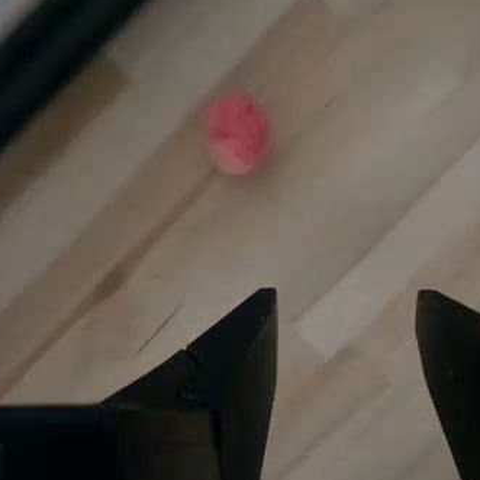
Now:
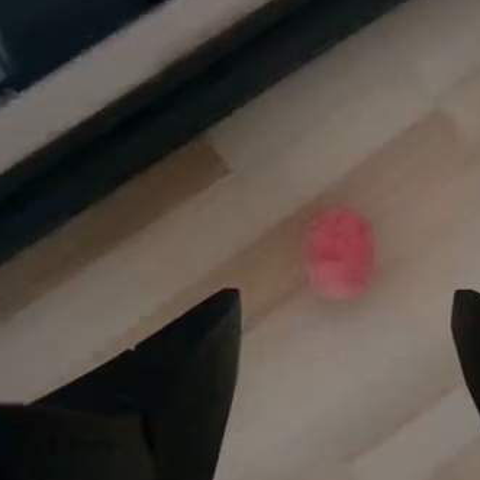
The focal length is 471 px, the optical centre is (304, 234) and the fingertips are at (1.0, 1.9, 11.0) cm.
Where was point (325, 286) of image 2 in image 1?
[226, 161]
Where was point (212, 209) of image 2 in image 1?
[123, 119]
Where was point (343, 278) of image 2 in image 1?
[242, 154]
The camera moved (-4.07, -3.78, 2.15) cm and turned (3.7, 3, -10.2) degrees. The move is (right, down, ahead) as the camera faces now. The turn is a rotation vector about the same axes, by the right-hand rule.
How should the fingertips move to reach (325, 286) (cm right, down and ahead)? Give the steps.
In image 1: (226, 161)
Lens distortion: small
Without the rotation = (226, 161) rotated by (-3.7, -3, 10.2) degrees = (213, 176)
Parallax in x = 213 - 325 = -112 px
Pixels from centre = 213 - 304 = -91 px
Depth = (focal length * move right - pixels from centre * move ahead) / parallax = (471 * (-4.07) - (-91) * 2.15) / (-112) = (-1916.97 - (-195.65)) / (-112) = -1721.32 / (-112) = 15.4 cm
Right of the camera = (x - centre x) * depth / focal length = (325 - 304) * 15.4 / 471 = 0.7 cm
Down from the camera = (y - centre y) * depth / focal length = (286 - 234) * 15.4 / 471 = 1.7 cm
Offset = (right, down, depth) - fingertips = (0.7, 1.7, 15.4) - (1.0, 1.9, 11.0) = (-0.3, -0.2, 4.4) cm
Would closing now pinch that exact spot? no
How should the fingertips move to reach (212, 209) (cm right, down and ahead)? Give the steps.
In image 1: (123, 119)
Lens distortion: small
Without the rotation = (123, 119) rotated by (-3.7, -3, 10.2) degrees = (118, 116)
Parallax in x = 118 - 212 = -94 px
Pixels from centre = 118 - 304 = -186 px
Depth = (focal length * move right - pixels from centre * move ahead) / parallax = (471 * (-4.07) - (-186) * 2.15) / (-94) = (-1916.97 - (-399.9)) / (-94) = -1517.07 / (-94) = 16.1 cm
Right of the camera = (x - centre x) * depth / focal length = (212 - 304) * 16.1 / 471 = -3.1 cm
Down from the camera = (y - centre y) * depth / focal length = (209 - 234) * 16.1 / 471 = -0.9 cm
Offset = (right, down, depth) - fingertips = (-3.1, -0.9, 16.1) - (1.0, 1.9, 11.0) = (-4.1, -2.8, 5.1) cm
Would closing now pinch that exact spot? no
